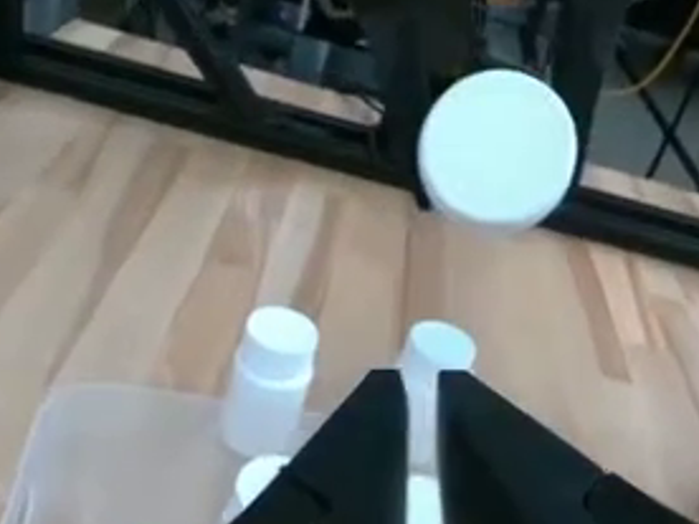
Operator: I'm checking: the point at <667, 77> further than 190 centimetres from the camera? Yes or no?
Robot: Yes
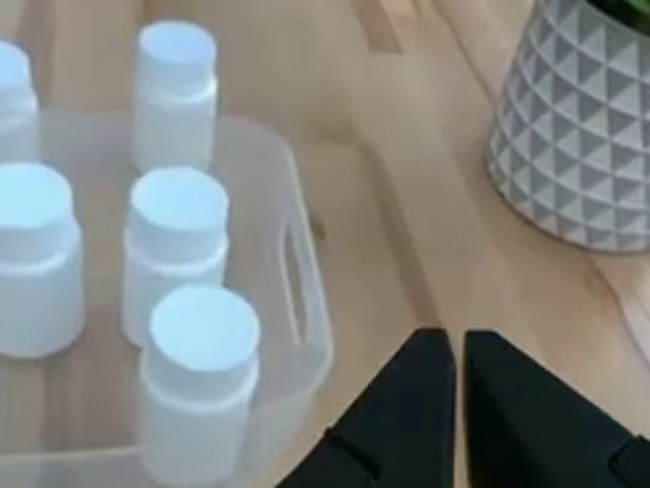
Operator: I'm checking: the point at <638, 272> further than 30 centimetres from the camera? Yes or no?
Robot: Yes
